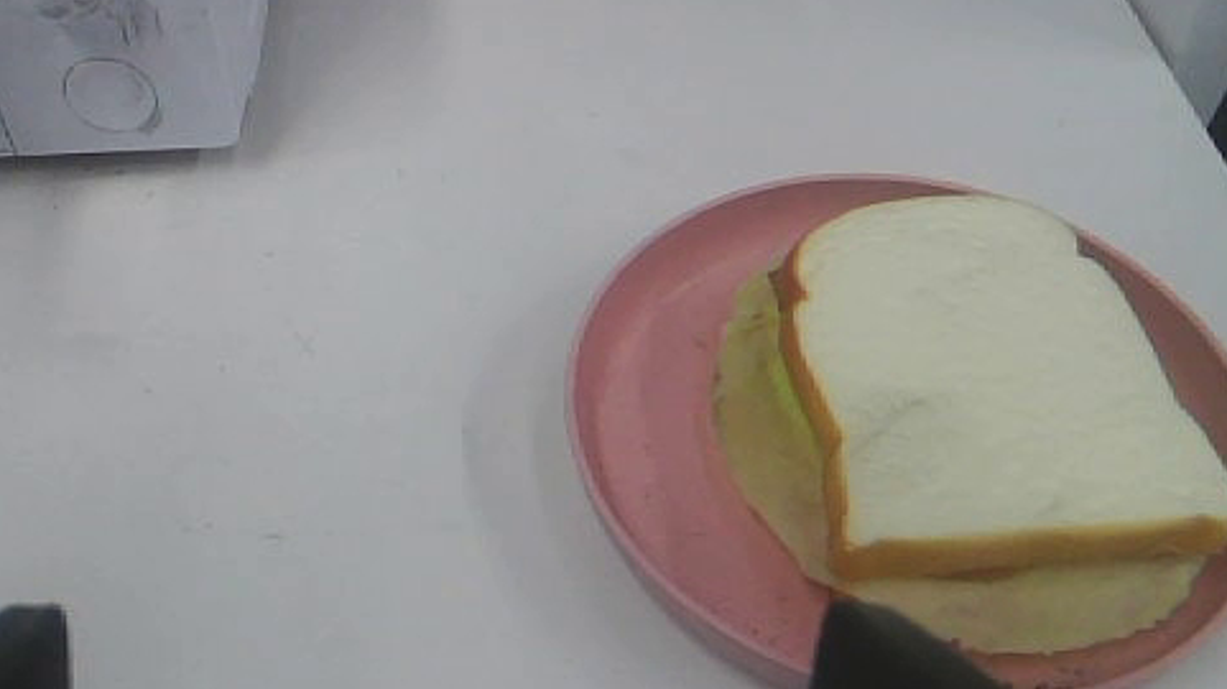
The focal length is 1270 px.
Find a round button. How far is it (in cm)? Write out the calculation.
Position in the image: (110, 95)
Endpoints: (65, 95), (156, 95)
Size in the image = 156 - 65 = 91 px
True size ≈ 3.6 cm
Distance from the camera = focal length × true size / size in the image = 1270 × 3.6 / 91 = 50.2 cm
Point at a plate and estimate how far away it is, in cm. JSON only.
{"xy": [682, 526], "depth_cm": 40.5}
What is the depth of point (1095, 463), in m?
0.363
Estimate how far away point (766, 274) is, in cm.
44.1
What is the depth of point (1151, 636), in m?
0.364
